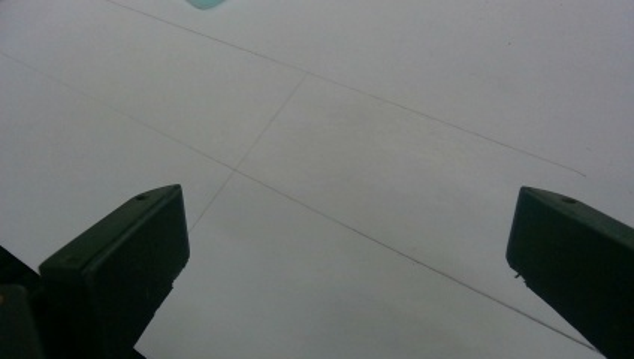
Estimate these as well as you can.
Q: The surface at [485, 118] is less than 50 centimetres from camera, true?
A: Yes
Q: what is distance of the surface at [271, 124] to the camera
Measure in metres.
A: Depth: 0.222 metres.
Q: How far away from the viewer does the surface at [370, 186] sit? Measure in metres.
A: Close to 0.196 metres.
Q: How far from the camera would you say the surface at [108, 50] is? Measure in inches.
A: Looks like 10.7 inches.
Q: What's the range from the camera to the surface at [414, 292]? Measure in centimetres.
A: Depth: 16.7 centimetres.
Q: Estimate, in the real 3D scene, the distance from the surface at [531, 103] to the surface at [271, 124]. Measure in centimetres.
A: Around 17.4 centimetres.
